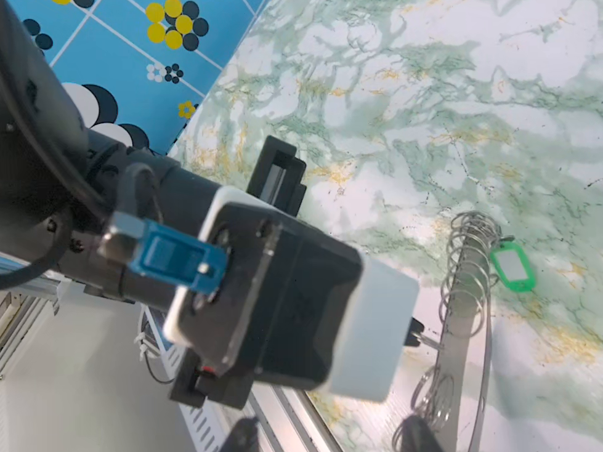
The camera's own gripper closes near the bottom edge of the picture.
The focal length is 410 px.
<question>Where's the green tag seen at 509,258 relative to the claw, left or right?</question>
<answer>right</answer>
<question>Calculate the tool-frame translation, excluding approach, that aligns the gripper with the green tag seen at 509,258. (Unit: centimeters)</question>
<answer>14.2 centimeters to the right and 9.2 centimeters down</answer>
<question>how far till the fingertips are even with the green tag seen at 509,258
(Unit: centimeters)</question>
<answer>roughly 20.3 centimeters</answer>
